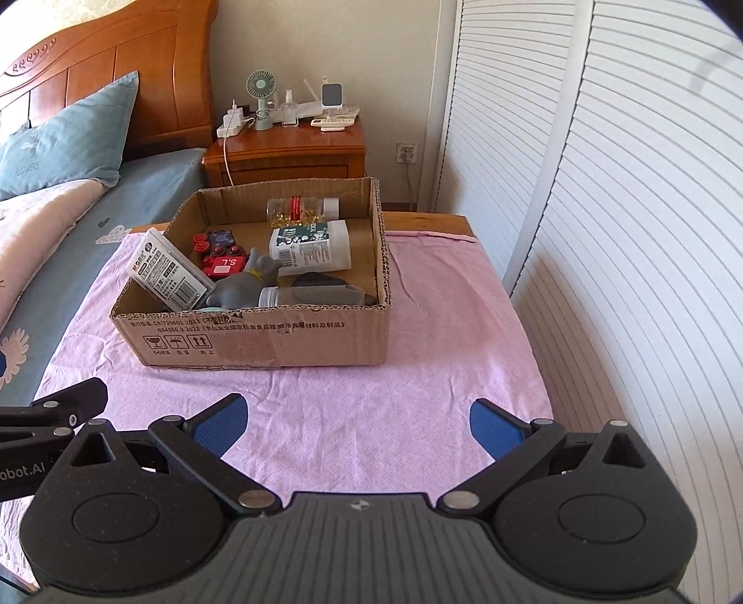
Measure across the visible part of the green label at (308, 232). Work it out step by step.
Actual span: about 5.5 cm
Endpoints: (276, 237), (328, 230)
Apparent span = sqrt((328 - 276)^2 + (237 - 230)^2) = 52 px
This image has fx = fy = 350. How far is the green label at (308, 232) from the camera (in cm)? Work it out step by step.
Distance = focal length * actual span / apparent span = 350 * 5.5 / 52 = 37.0 cm
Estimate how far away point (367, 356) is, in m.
0.301
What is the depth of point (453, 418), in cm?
28.3
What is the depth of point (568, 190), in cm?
47.4
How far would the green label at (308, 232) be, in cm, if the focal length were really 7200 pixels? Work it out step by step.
Distance = focal length * actual span / apparent span = 7200 * 5.5 / 52 = 761.5 cm
